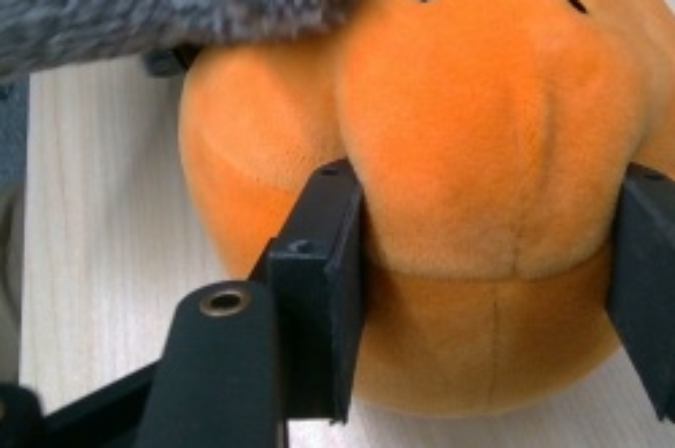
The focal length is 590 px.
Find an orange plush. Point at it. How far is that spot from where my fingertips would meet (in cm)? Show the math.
Where the fingertips would meet: pixel (472, 193), depth ≈ 11.2 cm
Orange plush: pixel (503, 79), depth ≈ 7.7 cm
Ahead = object depth - fingertip depth = 7.7 - 11.2 = -3.5 cm
Right of the fingertips ≈ 0.1 cm
Down from the fingertips ≈ -1.7 cm
Total distance = √(ahead² + right² + down²) = √((-3.5)² + 0.1² + (-1.7)²) = 3.9 cm
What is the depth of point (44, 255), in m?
0.193
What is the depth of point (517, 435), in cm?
15.4
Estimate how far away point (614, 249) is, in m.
0.087
